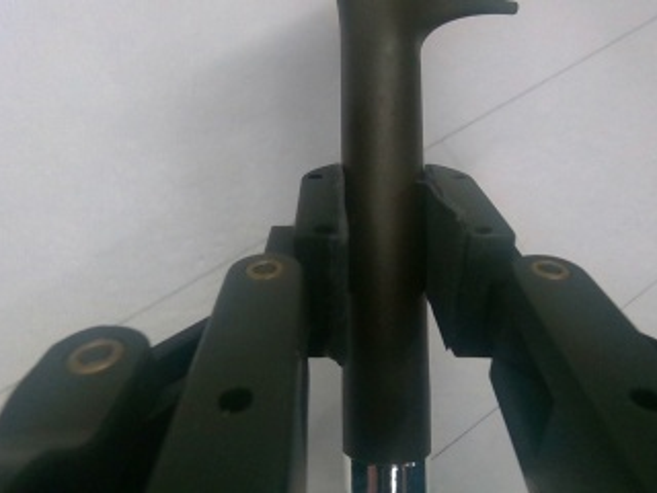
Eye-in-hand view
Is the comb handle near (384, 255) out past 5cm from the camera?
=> Yes.
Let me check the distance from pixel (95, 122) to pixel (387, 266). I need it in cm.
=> 14.0cm.
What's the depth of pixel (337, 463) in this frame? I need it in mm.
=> 149mm.
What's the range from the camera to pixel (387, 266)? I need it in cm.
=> 9.8cm.
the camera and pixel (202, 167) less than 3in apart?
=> No.
